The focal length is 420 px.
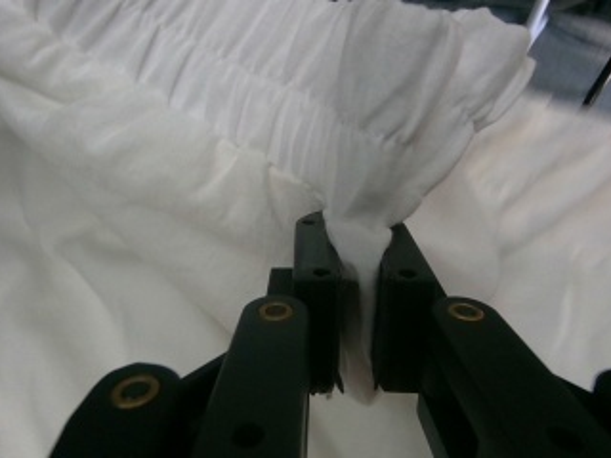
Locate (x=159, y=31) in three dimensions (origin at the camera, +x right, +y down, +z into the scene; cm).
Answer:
(-5.0, -6.7, 14.0)

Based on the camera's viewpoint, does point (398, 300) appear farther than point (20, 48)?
No

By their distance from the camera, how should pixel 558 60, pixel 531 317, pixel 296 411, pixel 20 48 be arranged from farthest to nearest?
pixel 558 60, pixel 531 317, pixel 20 48, pixel 296 411

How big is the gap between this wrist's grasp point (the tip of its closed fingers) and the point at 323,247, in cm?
2.6

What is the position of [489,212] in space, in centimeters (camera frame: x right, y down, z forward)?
(11.1, -1.0, 24.9)

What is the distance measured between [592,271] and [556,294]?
29mm

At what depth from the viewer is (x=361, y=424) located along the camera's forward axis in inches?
6.81

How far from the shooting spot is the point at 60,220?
0.769 feet

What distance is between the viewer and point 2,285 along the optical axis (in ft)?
0.70

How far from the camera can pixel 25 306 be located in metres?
0.21

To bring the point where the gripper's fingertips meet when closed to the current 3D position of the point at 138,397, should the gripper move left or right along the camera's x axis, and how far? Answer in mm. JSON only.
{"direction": "left", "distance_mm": 32}

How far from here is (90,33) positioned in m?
0.14

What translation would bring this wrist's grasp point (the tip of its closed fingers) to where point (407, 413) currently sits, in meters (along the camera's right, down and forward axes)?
(0.035, 0.072, 0.064)

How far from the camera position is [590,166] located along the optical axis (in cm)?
27.7

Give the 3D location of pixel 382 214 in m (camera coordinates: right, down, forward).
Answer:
(0.017, -0.003, 0.091)

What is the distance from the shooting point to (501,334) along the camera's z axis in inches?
2.49

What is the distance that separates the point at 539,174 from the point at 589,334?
0.11 m

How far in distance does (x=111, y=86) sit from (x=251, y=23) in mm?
53

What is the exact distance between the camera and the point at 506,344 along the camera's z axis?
0.06m

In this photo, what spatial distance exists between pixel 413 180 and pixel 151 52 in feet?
0.34

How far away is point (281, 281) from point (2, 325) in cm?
18.8

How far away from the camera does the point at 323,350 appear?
0.255 feet

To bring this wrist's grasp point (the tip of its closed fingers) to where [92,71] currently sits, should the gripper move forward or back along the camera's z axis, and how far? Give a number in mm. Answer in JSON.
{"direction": "forward", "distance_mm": 33}

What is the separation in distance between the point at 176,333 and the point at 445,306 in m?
0.16

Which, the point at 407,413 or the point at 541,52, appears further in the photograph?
the point at 541,52

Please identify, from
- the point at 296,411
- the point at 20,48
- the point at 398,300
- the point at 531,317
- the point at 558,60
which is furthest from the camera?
the point at 558,60

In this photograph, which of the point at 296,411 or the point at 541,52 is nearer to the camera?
the point at 296,411
